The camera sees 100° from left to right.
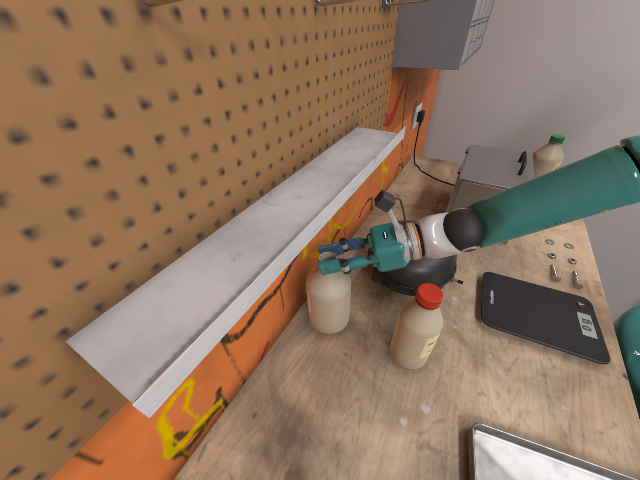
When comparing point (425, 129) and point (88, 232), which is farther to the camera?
point (425, 129)

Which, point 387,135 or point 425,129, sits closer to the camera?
point 387,135

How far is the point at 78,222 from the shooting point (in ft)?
0.608

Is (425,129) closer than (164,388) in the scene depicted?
No

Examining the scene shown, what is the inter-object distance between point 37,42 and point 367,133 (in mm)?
460

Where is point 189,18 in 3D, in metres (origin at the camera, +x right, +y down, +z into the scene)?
(-0.101, -0.172, 0.208)

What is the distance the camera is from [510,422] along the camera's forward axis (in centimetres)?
44.6

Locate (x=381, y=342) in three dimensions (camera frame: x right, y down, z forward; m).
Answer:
(0.129, 0.215, 0.560)

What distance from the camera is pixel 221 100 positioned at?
0.254 meters

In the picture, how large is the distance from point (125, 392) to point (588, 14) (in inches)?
63.59

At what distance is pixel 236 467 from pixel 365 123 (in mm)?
669

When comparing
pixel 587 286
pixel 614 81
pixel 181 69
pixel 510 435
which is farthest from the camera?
pixel 614 81

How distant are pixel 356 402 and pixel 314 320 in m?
0.167

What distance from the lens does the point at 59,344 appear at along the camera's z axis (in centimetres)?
19.8

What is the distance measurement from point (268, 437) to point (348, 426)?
13.3cm

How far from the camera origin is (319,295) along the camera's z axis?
498 mm

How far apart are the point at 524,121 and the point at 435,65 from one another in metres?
0.888

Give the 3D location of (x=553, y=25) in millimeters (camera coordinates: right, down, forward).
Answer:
(883, -811, 1011)

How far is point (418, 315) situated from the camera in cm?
43.1

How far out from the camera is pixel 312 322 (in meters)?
0.580

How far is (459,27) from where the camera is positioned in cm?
57.3

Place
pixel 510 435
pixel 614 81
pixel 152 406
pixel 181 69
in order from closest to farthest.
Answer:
pixel 152 406, pixel 181 69, pixel 510 435, pixel 614 81

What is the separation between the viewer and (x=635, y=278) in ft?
4.433
